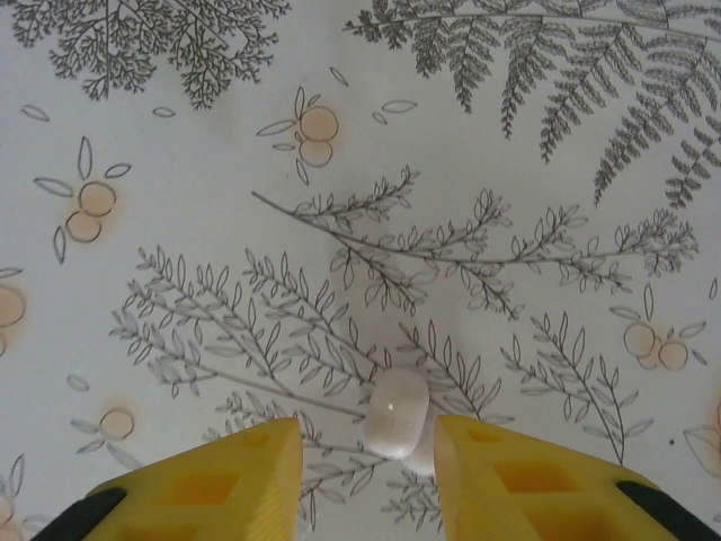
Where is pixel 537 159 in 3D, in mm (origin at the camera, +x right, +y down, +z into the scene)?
(48, -30, 120)

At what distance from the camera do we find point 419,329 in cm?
11.7

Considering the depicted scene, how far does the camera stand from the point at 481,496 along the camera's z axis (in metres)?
0.06

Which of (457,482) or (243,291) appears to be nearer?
(457,482)

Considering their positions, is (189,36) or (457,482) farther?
(189,36)

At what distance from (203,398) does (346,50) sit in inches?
3.96

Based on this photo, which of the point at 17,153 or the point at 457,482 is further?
the point at 17,153

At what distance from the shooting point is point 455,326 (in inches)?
4.64

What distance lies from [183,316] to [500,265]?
8.6 cm

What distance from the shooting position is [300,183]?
0.12m

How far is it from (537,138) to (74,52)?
0.416 feet

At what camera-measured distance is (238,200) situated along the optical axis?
0.12 metres

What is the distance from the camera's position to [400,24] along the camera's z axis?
0.12 metres

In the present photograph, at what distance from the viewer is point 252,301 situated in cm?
11.6

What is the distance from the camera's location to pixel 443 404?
11.7 cm

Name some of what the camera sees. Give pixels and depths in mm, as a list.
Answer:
- patterned table [169, 281]: 115 mm
- small white earbud [397, 411]: 113 mm

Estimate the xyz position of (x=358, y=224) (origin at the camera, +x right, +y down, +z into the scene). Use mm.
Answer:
(-1, -12, 118)

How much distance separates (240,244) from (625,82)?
0.12 meters
